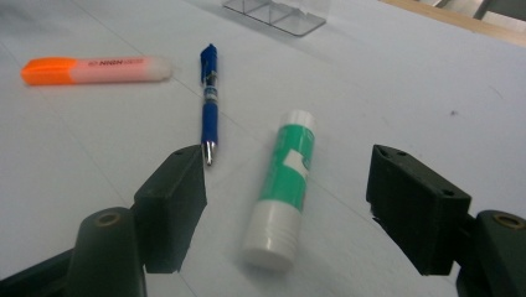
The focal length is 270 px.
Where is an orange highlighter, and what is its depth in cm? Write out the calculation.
Location: (57, 71)
Edges: (21, 71), (171, 67)
Size in pixels = √((171 − 21)² + (71 − 67)²) = 150 px
Real size ≈ 12.1 cm
Depth = focal length × real size / size in pixels = 270 × 12.1 / 150 = 21.8 cm
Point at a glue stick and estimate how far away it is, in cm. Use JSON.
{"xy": [273, 232], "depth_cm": 12.3}
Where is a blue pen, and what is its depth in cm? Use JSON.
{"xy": [209, 55], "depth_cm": 24.6}
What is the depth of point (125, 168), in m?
0.175
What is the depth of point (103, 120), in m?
0.203
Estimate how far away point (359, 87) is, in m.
0.236
